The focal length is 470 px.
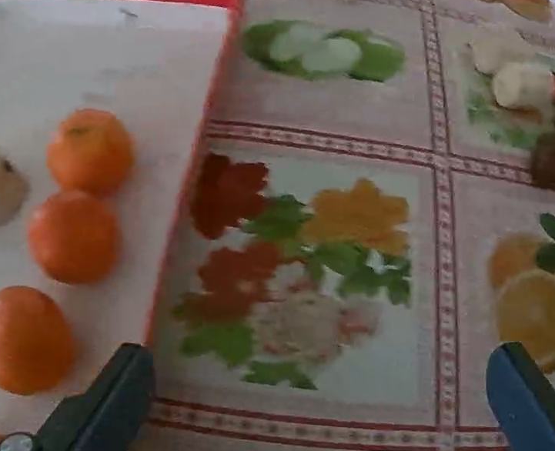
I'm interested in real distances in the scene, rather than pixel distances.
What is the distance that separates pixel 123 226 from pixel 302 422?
3.95 inches

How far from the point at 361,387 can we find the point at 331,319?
0.03 m

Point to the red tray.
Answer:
(201, 118)

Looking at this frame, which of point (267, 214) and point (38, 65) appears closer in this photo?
point (267, 214)

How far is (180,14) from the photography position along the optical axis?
0.24 meters

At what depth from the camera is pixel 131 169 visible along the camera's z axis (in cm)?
19.4

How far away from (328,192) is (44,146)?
0.13 m

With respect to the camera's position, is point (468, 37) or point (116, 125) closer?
point (116, 125)

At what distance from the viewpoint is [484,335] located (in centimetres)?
16.9

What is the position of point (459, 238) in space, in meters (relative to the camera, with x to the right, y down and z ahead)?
(0.077, 0.006, 0.189)

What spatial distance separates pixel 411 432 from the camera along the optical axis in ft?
0.49

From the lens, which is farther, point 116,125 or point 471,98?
point 471,98

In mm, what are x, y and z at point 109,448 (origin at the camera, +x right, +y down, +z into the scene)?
(-35, 45, 85)

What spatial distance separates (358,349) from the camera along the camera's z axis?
0.17 metres

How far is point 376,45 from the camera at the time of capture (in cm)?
24.2

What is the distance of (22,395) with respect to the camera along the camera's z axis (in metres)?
0.14

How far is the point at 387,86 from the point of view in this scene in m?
0.23

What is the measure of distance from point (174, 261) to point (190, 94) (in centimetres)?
8.4
